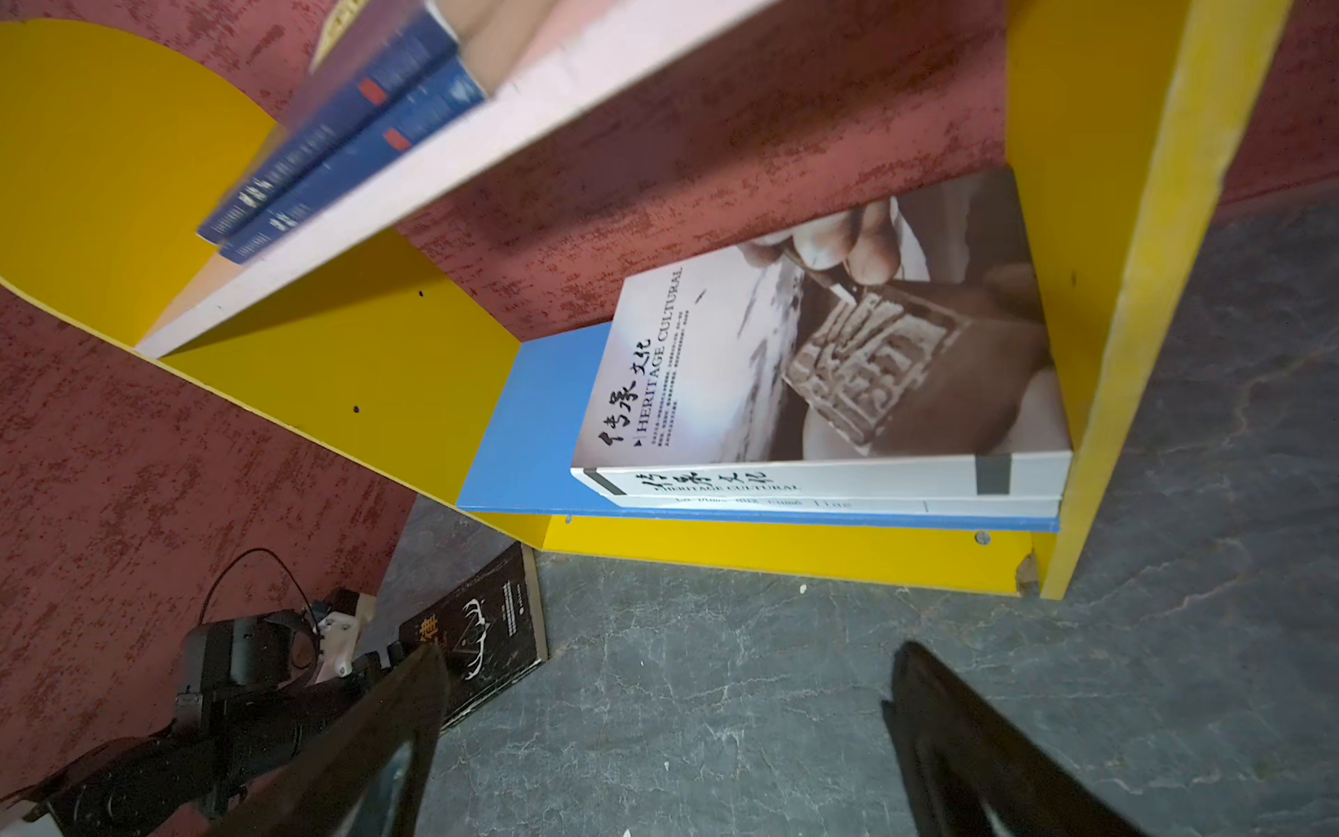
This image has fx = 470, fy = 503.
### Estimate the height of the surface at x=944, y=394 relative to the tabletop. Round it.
~0.21 m

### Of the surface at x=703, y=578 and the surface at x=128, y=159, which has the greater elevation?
the surface at x=128, y=159

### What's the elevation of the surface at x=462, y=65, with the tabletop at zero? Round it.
~0.42 m

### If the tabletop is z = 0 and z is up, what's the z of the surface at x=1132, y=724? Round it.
~0.00 m

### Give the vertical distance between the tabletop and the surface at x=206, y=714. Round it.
~0.23 m

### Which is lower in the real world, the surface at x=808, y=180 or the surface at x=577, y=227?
the surface at x=808, y=180

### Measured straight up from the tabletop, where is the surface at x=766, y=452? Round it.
~0.21 m

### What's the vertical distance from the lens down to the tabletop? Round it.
~0.43 m

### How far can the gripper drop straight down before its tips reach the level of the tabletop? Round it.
~0.34 m

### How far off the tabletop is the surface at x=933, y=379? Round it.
~0.21 m

